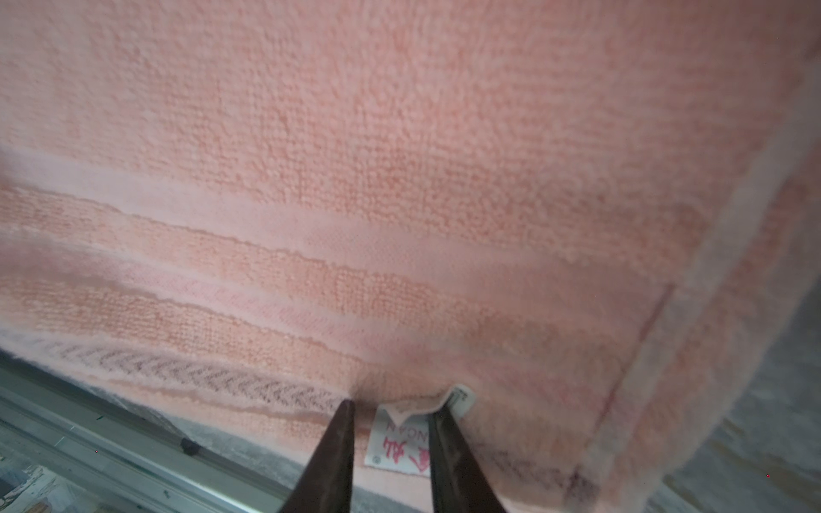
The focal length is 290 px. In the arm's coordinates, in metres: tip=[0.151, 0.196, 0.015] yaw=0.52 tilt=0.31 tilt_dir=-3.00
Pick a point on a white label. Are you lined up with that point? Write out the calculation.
White label: at (400, 439)
Where the gripper would land: (389, 415)
Gap right in the picture ≈ 0.005 m
Gap up in the picture ≈ -0.003 m
Picture right, in the arm's axes = (cos(yaw), sin(yaw)) = (cos(0.52), sin(0.52)) = (0.868, 0.497)
Picture up, in the arm's axes = (-sin(yaw), cos(yaw)) = (-0.497, 0.868)
Move = gap right × picture right + gap up × picture up = 0.005 × (0.868, 0.497) + (-0.003) × (-0.497, 0.868) = (0.006, 0.000) m
Goal = tip + move = (0.151, 0.196) + (0.006, 0.000) = (0.157, 0.196) m
Distance to move = √(0.006² + 0.000²) = 0.006 m
Lined up (within 0.02 m)? 0.006 < 0.02, so yes
